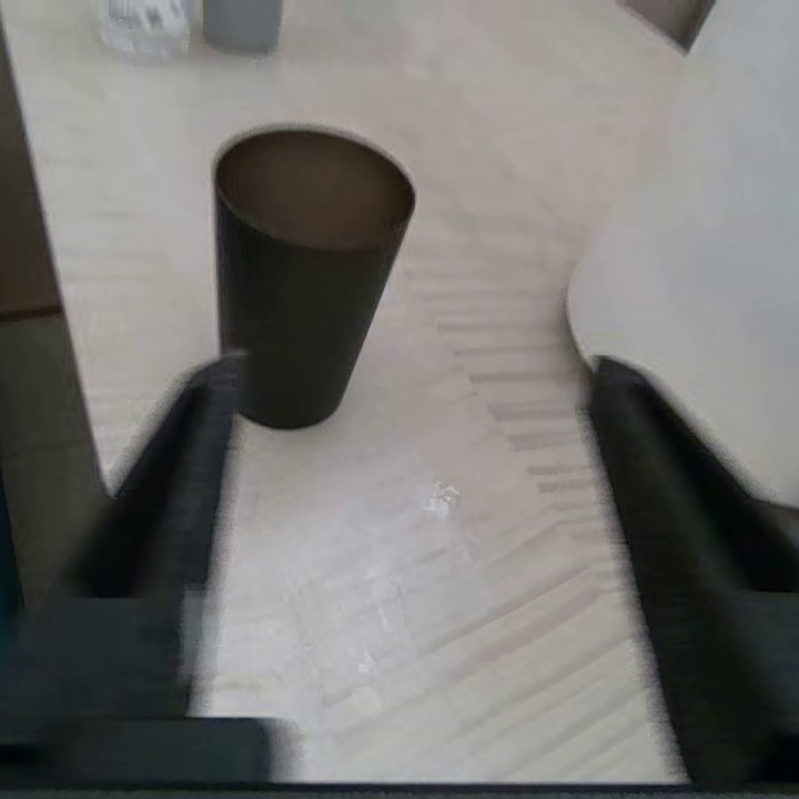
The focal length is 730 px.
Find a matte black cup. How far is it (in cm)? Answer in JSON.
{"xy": [305, 272], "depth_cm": 25.9}
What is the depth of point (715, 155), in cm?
29.2
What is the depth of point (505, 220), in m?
0.502
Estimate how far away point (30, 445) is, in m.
1.149
